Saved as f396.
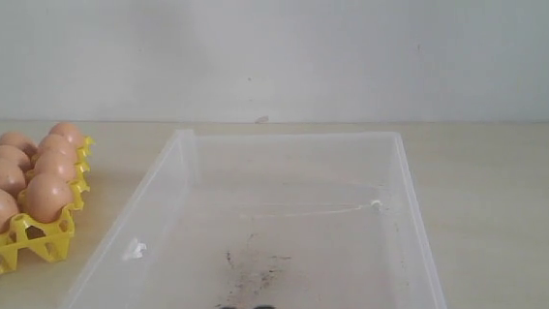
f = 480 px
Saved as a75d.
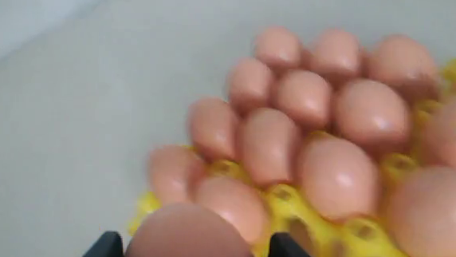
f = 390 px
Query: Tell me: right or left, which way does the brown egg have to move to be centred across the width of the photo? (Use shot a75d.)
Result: left
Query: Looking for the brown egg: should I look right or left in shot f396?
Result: left
